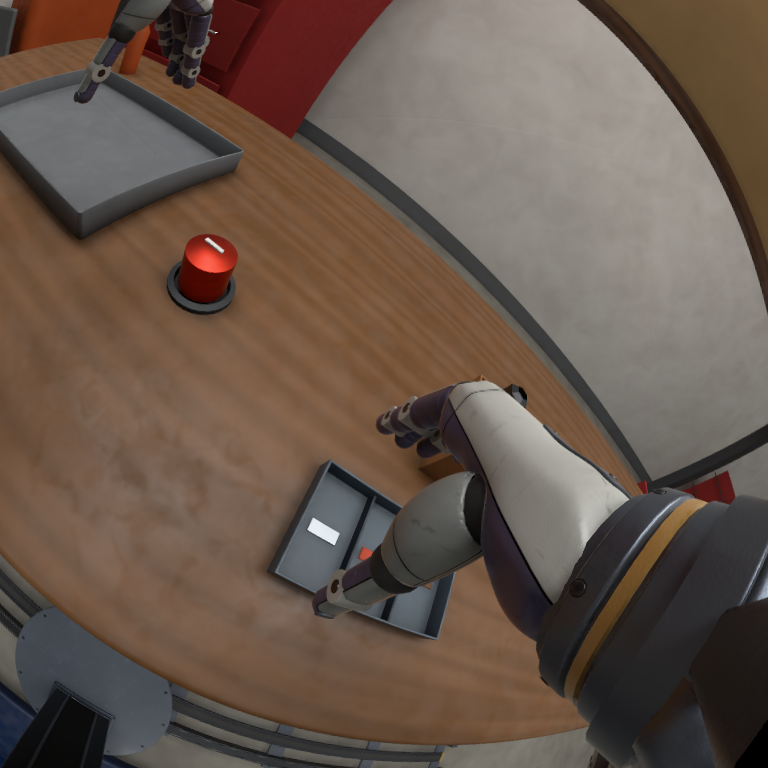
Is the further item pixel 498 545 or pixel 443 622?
pixel 443 622

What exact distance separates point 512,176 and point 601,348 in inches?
86.95

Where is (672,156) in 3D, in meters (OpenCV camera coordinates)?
(2.659, -2.097, 1.806)

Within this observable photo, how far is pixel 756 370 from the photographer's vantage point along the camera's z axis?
258.4cm

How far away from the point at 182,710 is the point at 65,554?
1054 mm

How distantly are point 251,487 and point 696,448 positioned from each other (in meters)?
6.254

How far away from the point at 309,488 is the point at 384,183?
342.8 centimetres

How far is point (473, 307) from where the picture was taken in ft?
2.747

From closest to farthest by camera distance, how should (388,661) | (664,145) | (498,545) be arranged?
1. (498,545)
2. (388,661)
3. (664,145)

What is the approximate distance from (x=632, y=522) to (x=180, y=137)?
830 millimetres

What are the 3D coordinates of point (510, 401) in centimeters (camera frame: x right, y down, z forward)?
(4.6, 0.6, 11.9)

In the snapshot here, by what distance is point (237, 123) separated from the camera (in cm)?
63.0

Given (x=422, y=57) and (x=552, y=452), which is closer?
(x=552, y=452)

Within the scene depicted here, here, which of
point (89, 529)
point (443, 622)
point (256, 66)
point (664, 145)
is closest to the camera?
point (89, 529)

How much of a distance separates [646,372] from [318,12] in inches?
190.55

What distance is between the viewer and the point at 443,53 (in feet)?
6.425

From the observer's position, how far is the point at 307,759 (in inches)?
27.04

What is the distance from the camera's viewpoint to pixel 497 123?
2.302 m

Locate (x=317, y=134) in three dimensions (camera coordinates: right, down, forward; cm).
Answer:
(-68.8, -258.0, 281.1)

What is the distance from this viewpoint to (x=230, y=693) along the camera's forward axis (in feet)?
0.656

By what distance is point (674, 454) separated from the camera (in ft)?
13.089

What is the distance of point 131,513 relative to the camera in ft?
0.774

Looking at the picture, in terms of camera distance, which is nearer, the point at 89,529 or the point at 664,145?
the point at 89,529
